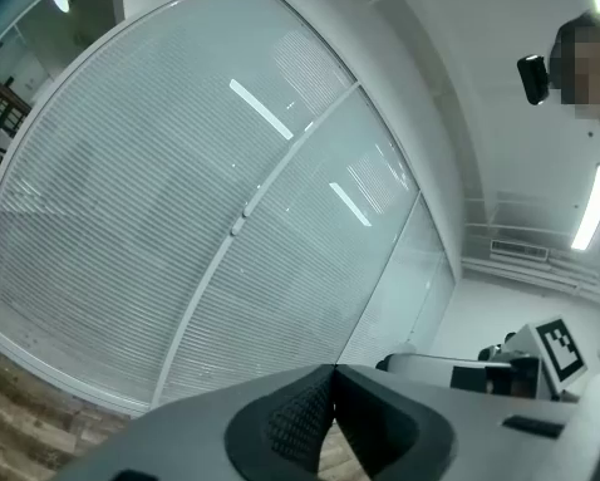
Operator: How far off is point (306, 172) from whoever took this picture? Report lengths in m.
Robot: About 1.207 m from the camera.
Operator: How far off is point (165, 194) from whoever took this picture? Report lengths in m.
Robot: About 0.832 m from the camera.
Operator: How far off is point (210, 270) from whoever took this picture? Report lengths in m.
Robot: About 0.941 m from the camera.
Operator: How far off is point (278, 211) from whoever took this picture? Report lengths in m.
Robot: About 1.125 m from the camera.
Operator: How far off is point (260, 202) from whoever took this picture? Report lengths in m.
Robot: About 1.072 m from the camera.
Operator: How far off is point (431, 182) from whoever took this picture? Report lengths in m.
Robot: About 2.013 m from the camera.
